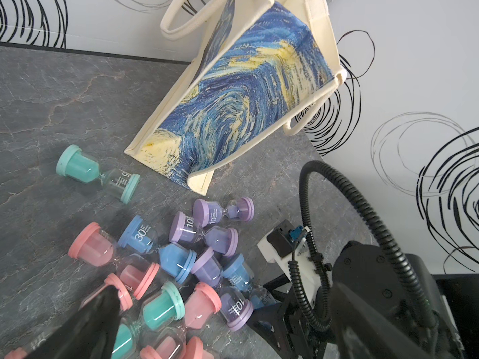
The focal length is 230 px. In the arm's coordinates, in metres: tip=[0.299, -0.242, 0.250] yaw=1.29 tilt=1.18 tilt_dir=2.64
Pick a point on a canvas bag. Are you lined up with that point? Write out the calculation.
Canvas bag: at (264, 71)
Going straight down, the gripper lands at: (127, 328)
Error right in the image ≈ 0.071 m
Error up in the image ≈ 0.246 m
Image right, in the arm's axes = (cos(yaw), sin(yaw)) = (cos(1.29), sin(1.29)) = (0.277, 0.961)
Image up, in the arm's axes = (-sin(yaw), cos(yaw)) = (-0.961, 0.277)
Move = error right × image right + error up × image up = 0.071 × (0.277, 0.961) + 0.246 × (-0.961, 0.277) = (-0.217, 0.136) m
Target = tip + move = (0.299, -0.242) + (-0.217, 0.136) = (0.082, -0.106) m
Distance to move = √((-0.217)² + 0.136²) = 0.256 m
Lined up (within 0.02 m)? 0.256 ≥ 0.02, so no
